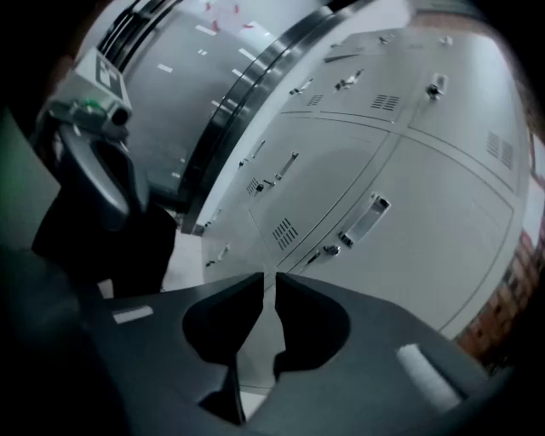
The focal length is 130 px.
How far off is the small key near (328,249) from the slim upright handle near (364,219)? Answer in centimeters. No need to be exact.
It's about 9 cm.
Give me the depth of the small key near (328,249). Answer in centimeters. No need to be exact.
About 23 cm from the camera.
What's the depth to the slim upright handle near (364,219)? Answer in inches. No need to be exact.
Its depth is about 8 in.
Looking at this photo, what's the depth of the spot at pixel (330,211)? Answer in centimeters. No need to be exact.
Approximately 25 cm.
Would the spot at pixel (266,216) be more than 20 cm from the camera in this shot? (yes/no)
yes
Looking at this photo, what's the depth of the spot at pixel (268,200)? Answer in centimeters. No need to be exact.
Roughly 42 cm.
